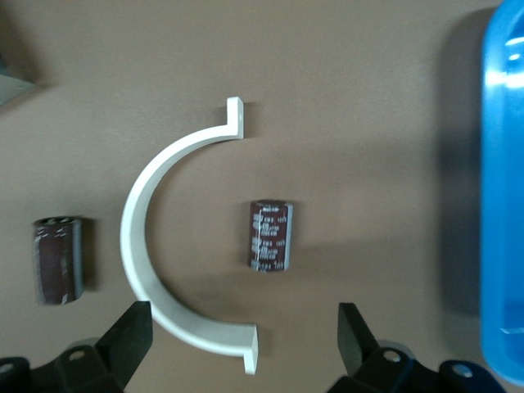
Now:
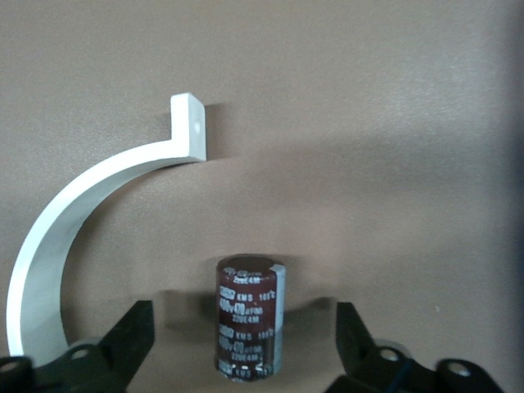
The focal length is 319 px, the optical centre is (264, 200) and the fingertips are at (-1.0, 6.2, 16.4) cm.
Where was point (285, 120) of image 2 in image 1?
[294, 114]
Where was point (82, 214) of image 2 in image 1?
[163, 172]
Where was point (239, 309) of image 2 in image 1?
[265, 227]
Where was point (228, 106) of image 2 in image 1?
[258, 103]
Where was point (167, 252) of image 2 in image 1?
[216, 198]
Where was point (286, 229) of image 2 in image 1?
[293, 184]
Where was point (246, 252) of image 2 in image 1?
[268, 198]
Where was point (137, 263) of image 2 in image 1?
[195, 205]
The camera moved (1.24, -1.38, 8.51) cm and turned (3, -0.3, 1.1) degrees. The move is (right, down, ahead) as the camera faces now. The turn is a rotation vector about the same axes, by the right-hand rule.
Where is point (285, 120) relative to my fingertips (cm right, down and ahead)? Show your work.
In image 1: (294, 114)
Lens distortion: small, but the shift is too small to rely on once the turn is undone
Depth ~ 14.4 cm
Right of the camera = (x - centre x) * depth / focal length = (285 - 264) * 14.4 / 319 = 0.9 cm
Down from the camera = (y - centre y) * depth / focal length = (120 - 200) * 14.4 / 319 = -3.6 cm
Offset = (right, down, depth) - fingertips = (0.9, -3.6, 14.4) - (-1.0, 6.2, 16.4) = (1.9, -9.8, -2.0) cm
Would the fingertips close on that exact spot? no
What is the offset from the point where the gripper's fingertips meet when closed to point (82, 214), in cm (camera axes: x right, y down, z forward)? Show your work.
In image 1: (163, 172)
Lens distortion: small
Without the rotation = (163, 172) rotated by (-3, 0.3, -1.1) degrees = (165, 191)
Parallax in x = 165 - 82 = 83 px
Pixels from centre = 165 - 264 = -99 px
Depth = (focal length * move right - pixels from centre * move ahead) / parallax = (319 * 1.24 - (-99) * 8.51) / 83 = (395.56 - (-842.49)) / 83 = 1238.05 / 83 = 14.9 cm
Right of the camera = (x - centre x) * depth / focal length = (82 - 264) * 14.9 / 319 = -8.5 cm
Down from the camera = (y - centre y) * depth / focal length = (214 - 200) * 14.9 / 319 = 0.7 cm
Offset = (right, down, depth) - fingertips = (-8.5, 0.7, 14.9) - (-1.0, 6.2, 16.4) = (-7.5, -5.5, -1.5) cm
Would the fingertips close on that exact spot? no
